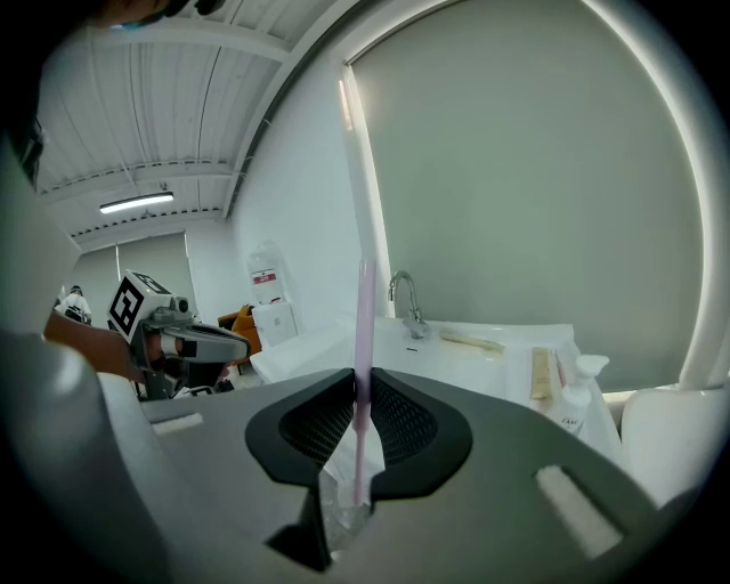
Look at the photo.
the thin pink stick at (362, 331) → point (282, 285) length	1.583m
d(point (419, 225), point (238, 301))	4.426m
the thin pink stick at (362, 331) camera depth	0.115m
distance point (321, 286) to point (364, 338)	0.990m
point (282, 285) range from camera	1.493m
point (321, 286) distance to camera	1.061m
point (364, 338) depth estimate	0.114m
